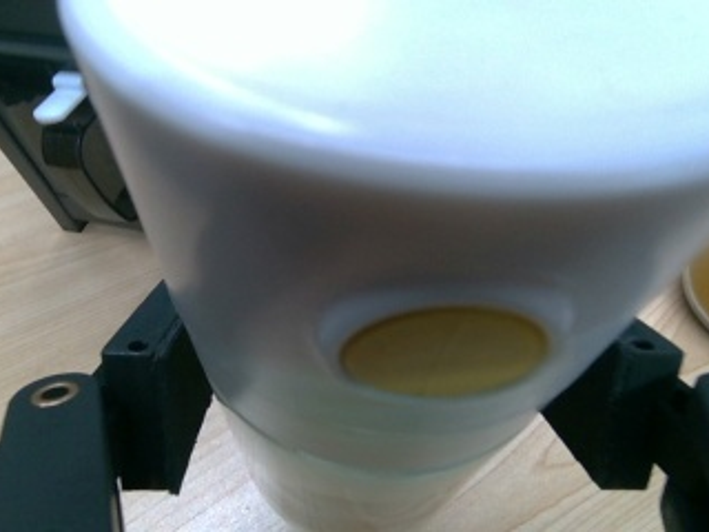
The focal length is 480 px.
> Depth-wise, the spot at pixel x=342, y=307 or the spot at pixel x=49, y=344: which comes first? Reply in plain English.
The spot at pixel x=342, y=307 is closer.
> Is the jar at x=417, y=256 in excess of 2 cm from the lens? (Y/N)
Y
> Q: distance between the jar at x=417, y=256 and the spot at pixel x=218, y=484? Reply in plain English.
It's about 16.9 cm.
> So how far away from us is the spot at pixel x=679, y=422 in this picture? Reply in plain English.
Around 7.0 cm.
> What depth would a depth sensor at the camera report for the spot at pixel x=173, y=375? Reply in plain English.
Estimated at 7.1 cm.
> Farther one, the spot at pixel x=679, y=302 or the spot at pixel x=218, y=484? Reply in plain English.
The spot at pixel x=679, y=302 lies farther out.
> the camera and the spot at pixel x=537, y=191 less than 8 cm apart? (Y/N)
Y
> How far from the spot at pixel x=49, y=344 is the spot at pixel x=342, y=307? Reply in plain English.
21.8 cm or so.
